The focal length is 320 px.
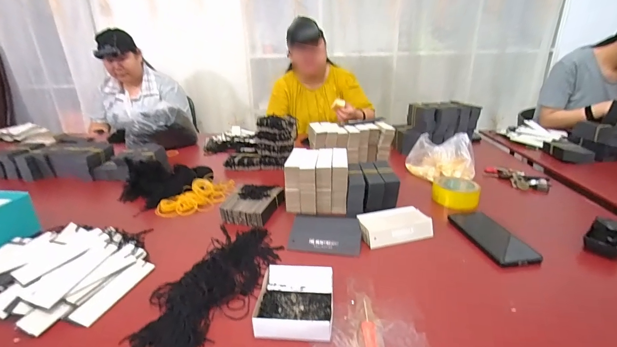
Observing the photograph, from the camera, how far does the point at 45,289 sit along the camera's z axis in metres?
0.44

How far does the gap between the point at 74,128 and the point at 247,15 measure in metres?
1.33

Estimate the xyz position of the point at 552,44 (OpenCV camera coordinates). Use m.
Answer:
(1.260, -0.667, 1.646)

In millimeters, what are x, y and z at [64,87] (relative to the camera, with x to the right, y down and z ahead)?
(-1473, -517, 1924)

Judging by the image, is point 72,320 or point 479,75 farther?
point 479,75

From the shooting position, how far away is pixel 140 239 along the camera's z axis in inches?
23.62

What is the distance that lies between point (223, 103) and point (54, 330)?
1.70 metres

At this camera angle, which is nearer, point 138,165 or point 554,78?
point 138,165

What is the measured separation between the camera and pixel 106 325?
1.378 ft

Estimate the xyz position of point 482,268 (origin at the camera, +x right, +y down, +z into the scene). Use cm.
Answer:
(27.3, 14.9, 49.9)

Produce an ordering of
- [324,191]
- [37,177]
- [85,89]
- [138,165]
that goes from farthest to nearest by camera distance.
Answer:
[85,89], [37,177], [138,165], [324,191]

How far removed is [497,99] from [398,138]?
3.726 feet

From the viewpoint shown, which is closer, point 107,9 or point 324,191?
point 324,191

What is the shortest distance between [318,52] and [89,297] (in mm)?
1242

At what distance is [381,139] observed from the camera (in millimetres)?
969

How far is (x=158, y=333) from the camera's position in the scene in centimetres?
39.5

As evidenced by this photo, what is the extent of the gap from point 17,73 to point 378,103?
227.1 centimetres

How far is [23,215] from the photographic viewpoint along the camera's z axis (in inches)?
24.07

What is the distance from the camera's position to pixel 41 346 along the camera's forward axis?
0.40 m

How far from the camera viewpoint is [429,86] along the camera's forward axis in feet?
6.09

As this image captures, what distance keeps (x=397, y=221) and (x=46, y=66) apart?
231.3 centimetres

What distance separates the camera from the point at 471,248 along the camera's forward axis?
549 mm

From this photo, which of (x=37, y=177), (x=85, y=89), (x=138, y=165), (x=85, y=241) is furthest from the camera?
(x=85, y=89)
